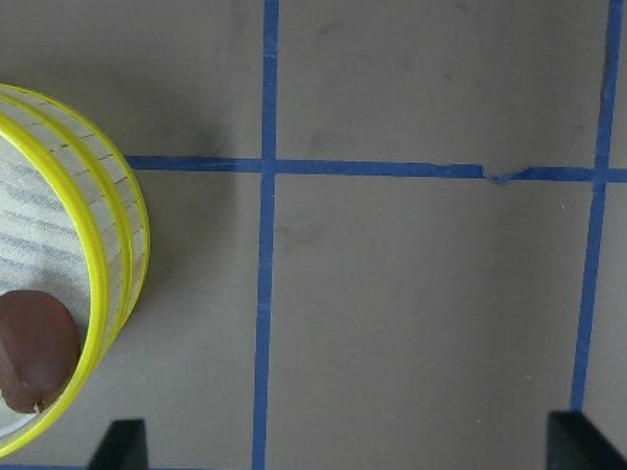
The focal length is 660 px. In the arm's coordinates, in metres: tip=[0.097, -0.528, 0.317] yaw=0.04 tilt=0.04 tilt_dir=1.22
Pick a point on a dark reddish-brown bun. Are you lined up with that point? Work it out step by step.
Dark reddish-brown bun: at (30, 346)
Going straight down, the gripper lands at: (305, 232)
Offset right in the picture ≈ -0.152 m
Offset up in the picture ≈ -0.039 m
Picture right, in the arm's axes = (cos(yaw), sin(yaw)) = (cos(0.04), sin(0.04)) = (0.999, 0.040)
Picture up, in the arm's axes = (-sin(yaw), cos(yaw)) = (-0.040, 0.999)
Move = offset right × picture right + offset up × picture up = -0.152 × (0.999, 0.040) + (-0.039) × (-0.040, 0.999) = (-0.150, -0.045) m
Target = tip + move = (0.097, -0.528) + (-0.150, -0.045) = (-0.053, -0.573) m
Distance to move = √((-0.150)² + (-0.045)²) = 0.157 m
Lined up (within 0.02 m)? 0.157 ≥ 0.02, so no
